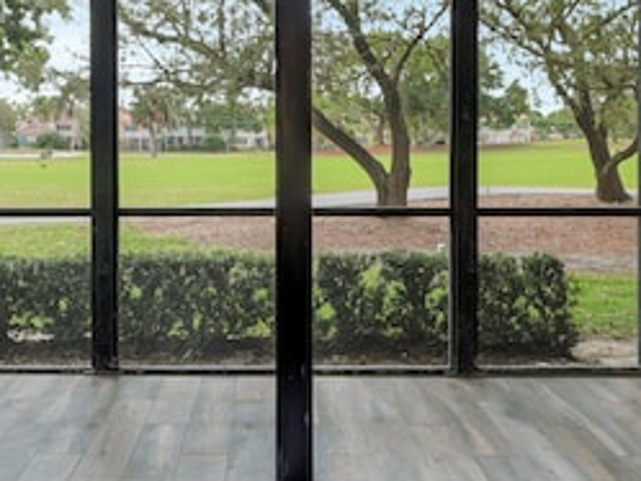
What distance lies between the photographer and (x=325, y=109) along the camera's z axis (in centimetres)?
459

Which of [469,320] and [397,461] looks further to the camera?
[469,320]

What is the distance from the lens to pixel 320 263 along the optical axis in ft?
16.0

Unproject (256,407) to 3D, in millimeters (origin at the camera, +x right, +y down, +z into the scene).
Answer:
(-302, 765, 4787)

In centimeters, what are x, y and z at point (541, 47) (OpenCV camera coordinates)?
(121, -106, 563)

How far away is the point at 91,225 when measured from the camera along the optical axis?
5.79 metres

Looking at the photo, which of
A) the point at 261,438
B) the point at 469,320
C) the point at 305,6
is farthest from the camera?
the point at 469,320

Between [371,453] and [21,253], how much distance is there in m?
2.76

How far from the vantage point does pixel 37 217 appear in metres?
5.83

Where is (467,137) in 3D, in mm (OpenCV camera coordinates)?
(754, -537, 5323)

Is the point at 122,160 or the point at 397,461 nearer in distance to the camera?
the point at 397,461

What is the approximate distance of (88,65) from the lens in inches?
227

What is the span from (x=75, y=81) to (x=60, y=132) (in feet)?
1.03

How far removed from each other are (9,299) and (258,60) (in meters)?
2.00

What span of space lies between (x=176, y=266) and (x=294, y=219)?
7.35 ft

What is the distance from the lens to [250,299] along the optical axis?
5.66 meters

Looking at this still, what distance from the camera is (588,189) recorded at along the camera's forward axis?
5.74m

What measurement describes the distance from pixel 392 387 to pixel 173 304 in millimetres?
1503

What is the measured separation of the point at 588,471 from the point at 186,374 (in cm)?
228

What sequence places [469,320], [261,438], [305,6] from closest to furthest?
1. [305,6]
2. [261,438]
3. [469,320]

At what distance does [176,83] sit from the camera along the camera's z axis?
5691 mm

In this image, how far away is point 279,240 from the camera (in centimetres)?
360

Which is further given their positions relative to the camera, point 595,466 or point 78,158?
point 78,158
